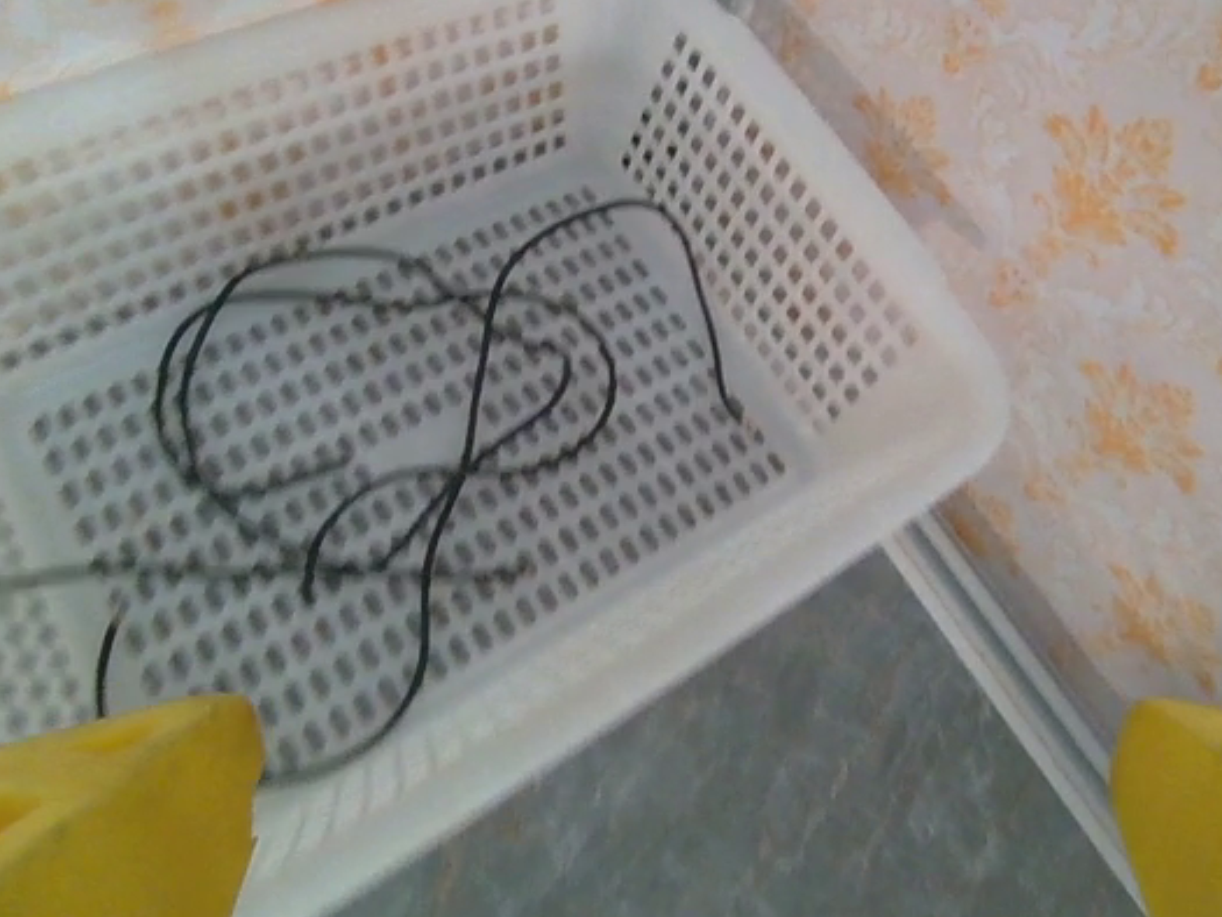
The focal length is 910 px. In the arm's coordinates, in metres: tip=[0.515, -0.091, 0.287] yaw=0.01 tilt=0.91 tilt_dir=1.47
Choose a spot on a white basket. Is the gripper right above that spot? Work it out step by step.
White basket: at (459, 105)
Going straight down, the gripper lands at: (586, 809)
Error right in the image ≈ -0.068 m
Error up in the image ≈ 0.272 m
Image right, in the arm's axes = (cos(yaw), sin(yaw)) = (cos(0.01), sin(0.01)) = (1.000, 0.010)
Image up, in the arm's axes = (-sin(yaw), cos(yaw)) = (-0.010, 1.000)
Move = error right × image right + error up × image up = -0.068 × (1.000, 0.010) + 0.272 × (-0.010, 1.000) = (-0.071, 0.271) m
Goal = tip + move = (0.515, -0.091) + (-0.071, 0.271) = (0.444, 0.180) m
Length of the move = √((-0.071)² + 0.271²) = 0.280 m
Lined up (within 0.02 m)? 0.280 ≥ 0.02, so no
